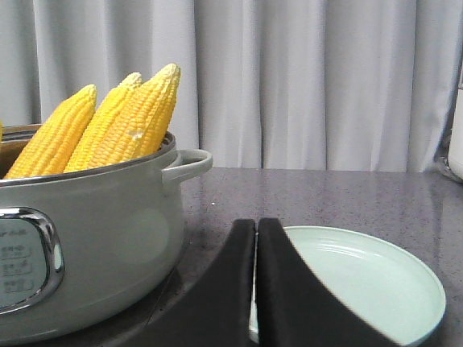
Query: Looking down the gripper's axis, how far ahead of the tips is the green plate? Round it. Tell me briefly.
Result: The green plate is 22cm ahead.
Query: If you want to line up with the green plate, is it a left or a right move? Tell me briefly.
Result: For the green plate, it's right.
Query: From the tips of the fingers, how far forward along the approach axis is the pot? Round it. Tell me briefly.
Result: Close to 15cm.
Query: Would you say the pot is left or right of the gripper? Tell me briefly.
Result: Left for the pot.
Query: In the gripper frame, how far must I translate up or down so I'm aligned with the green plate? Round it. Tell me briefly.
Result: That's 19cm down, gripper frame.
